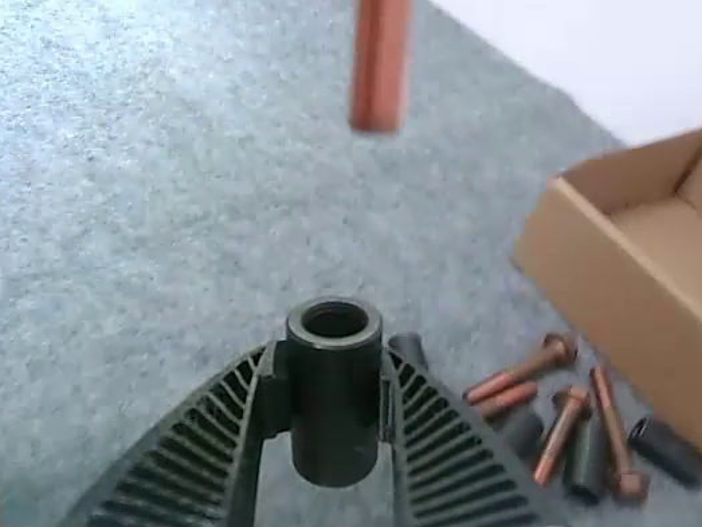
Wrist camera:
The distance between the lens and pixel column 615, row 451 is thirty centimetres.
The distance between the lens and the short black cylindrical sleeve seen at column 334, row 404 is twelve centimetres.
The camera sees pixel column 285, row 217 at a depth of thirty-eight centimetres.
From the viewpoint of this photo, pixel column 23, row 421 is twenty-seven centimetres away.
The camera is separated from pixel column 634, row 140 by fifty-one centimetres.
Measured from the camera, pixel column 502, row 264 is thirty-nine centimetres away.
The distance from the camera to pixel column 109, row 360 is thirty centimetres.
